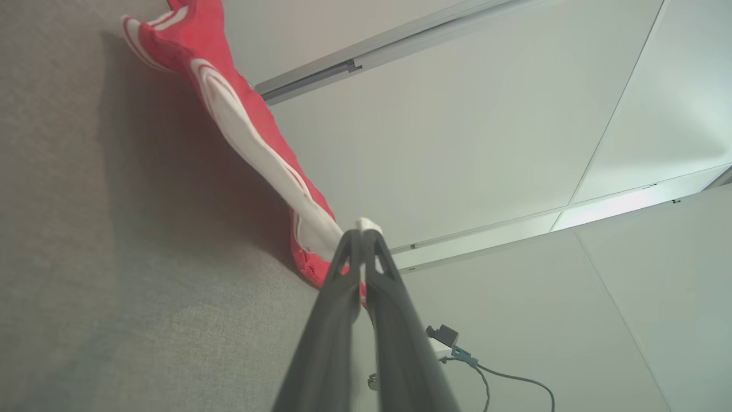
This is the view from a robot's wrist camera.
closer one? point (469, 246) / point (392, 52)
Answer: I'd say point (392, 52).
What is the direct line distance between point (469, 246) and point (143, 84)? Roughly is fine.
Answer: About 1.29 meters.
Tell me the distance between point (350, 194) and point (534, 127). Roughly is fine.
Answer: My estimate is 0.67 meters.
Verify: point (295, 298) has smaller depth from the camera than point (350, 194).
Answer: yes
